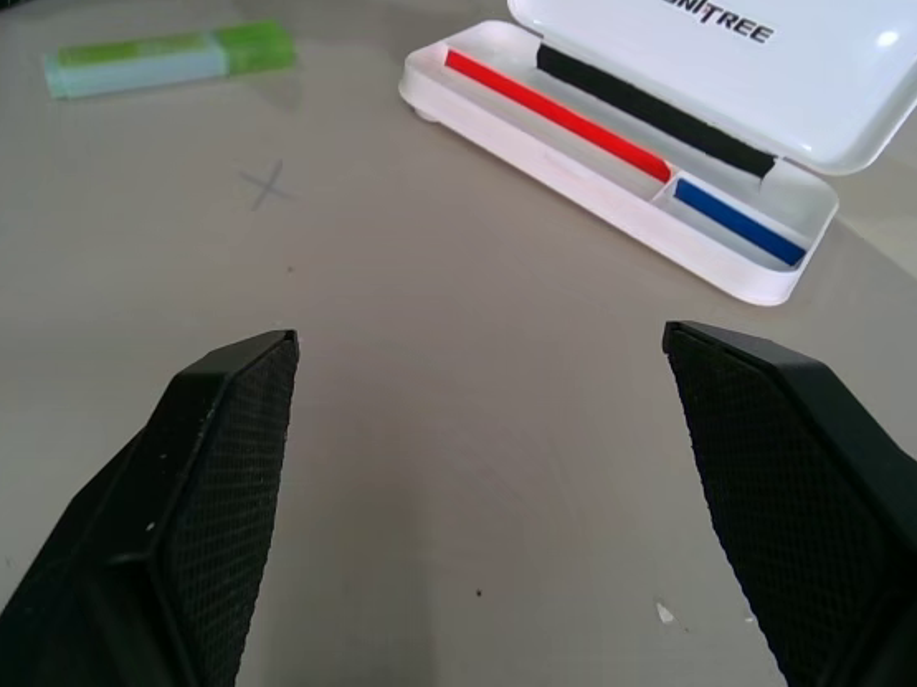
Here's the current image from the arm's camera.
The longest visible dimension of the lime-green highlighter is 11.1cm.
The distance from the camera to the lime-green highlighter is 28.3cm.
